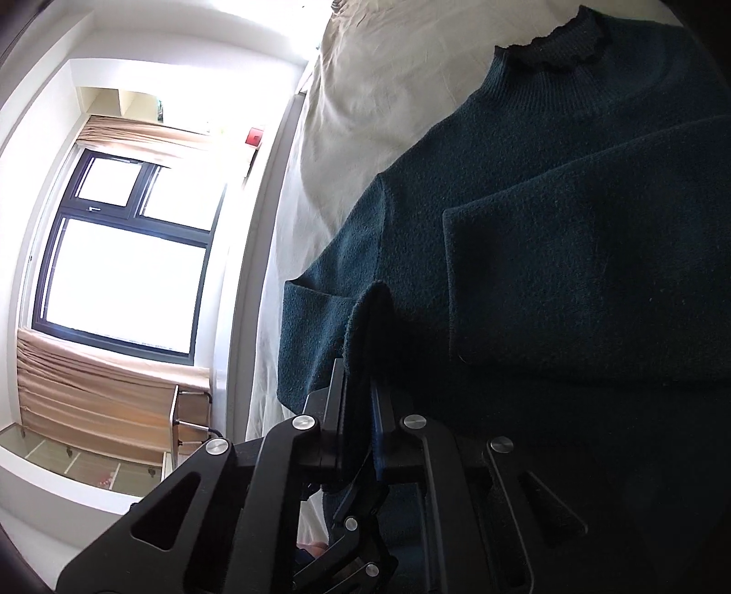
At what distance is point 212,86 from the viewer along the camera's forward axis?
1.376 metres

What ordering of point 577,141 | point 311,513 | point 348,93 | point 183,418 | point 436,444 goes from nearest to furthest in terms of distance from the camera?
point 436,444
point 577,141
point 311,513
point 348,93
point 183,418

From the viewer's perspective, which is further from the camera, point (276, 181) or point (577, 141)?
point (276, 181)

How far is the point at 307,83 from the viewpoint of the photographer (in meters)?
1.366

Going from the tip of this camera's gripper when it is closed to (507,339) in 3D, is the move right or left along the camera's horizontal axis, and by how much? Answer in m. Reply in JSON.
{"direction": "right", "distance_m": 0.070}

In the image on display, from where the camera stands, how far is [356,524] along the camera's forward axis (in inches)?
4.26

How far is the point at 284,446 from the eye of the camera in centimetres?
6.9

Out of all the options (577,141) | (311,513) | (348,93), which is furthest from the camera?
(348,93)

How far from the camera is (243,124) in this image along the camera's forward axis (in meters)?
1.846

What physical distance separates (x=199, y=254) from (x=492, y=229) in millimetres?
2361

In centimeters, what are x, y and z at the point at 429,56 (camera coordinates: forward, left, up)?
(22.8, -7.6, 26.7)

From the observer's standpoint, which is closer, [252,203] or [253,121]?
[252,203]

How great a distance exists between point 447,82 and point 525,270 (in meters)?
0.202

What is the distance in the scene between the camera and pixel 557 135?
113 millimetres

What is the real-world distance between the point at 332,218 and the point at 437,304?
0.706ft

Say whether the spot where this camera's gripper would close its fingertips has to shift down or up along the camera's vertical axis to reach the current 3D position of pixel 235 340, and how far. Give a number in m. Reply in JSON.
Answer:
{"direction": "down", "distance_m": 0.171}

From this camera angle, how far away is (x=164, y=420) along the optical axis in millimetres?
1504

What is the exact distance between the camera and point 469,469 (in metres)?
0.064

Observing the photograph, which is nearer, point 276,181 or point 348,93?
point 348,93

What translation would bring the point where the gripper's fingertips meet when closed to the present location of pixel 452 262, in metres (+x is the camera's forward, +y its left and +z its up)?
(0.030, -0.051, 0.055)

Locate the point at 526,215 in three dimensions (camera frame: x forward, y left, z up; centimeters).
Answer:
(12.4, -8.4, 4.1)

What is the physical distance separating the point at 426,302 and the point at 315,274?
0.173 metres

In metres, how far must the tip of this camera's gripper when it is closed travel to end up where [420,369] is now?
0.054

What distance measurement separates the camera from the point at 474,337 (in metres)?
0.140

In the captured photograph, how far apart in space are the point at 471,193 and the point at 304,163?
427 mm

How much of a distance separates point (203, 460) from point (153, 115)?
8.679 feet

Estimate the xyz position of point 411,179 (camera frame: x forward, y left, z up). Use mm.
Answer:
(212, -40, 92)
